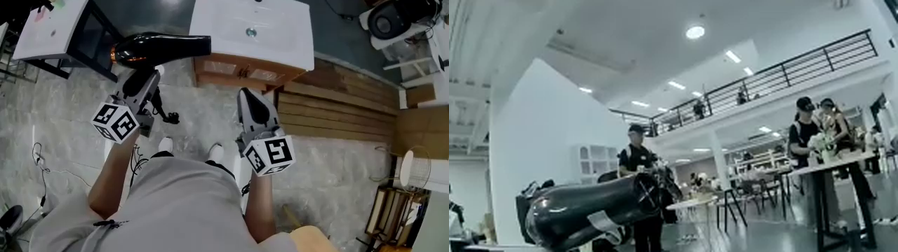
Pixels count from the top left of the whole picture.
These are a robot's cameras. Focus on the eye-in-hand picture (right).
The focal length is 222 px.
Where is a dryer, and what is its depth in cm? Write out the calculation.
Location: (589, 207)
Opposite edges: (589, 184), (608, 233)
Size in the image = sqrt((608 - 589)^2 + (233 - 184)^2) = 53 px
Real size: about 5.7 cm
Depth = focal length * real size / size in the image = 222 * 5.7 / 53 = 23.9 cm
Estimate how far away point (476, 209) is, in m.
3.63
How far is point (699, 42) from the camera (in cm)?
741.7
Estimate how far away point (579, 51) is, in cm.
701.8
